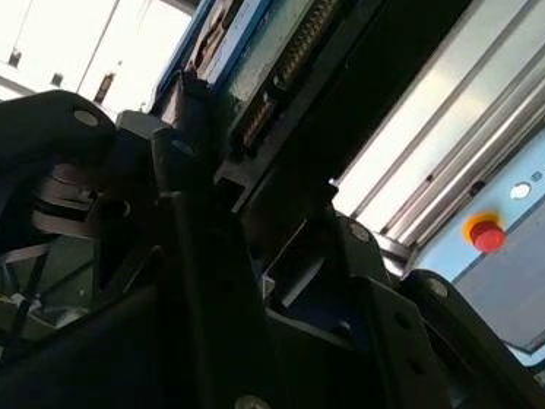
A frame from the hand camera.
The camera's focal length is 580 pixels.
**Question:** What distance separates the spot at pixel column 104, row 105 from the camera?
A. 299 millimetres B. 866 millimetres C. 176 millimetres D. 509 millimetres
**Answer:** D

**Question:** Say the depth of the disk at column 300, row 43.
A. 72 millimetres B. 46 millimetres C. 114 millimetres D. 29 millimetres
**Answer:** C

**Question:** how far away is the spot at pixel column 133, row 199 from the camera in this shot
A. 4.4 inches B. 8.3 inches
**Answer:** A

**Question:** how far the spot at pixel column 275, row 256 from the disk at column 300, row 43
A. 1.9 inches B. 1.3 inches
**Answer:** A

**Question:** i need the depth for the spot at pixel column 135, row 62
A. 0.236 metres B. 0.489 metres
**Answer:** B

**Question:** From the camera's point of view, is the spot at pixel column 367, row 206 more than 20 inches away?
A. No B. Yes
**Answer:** B

